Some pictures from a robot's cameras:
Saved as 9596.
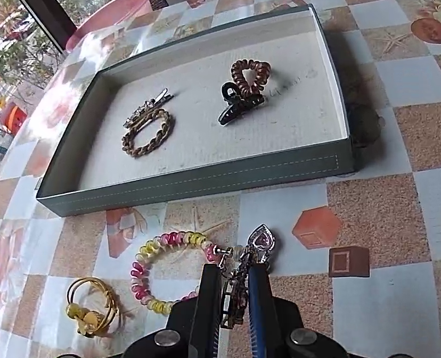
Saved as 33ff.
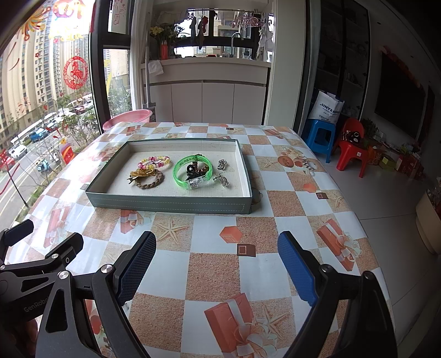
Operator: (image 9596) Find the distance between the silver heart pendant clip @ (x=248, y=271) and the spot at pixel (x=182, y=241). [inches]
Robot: They're about 5.1 inches apart.
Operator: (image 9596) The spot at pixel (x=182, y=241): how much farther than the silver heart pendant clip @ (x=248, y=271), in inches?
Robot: That's about 4.8 inches.
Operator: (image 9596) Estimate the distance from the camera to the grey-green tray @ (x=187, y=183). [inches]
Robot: I'd say 9.7 inches.
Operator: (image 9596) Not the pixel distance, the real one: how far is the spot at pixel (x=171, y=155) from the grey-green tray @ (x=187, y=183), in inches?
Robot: I get 2.4 inches.
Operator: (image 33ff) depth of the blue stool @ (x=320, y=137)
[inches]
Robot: Depth: 58.4 inches.
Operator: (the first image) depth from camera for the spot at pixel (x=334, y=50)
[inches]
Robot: Maybe 12.1 inches.
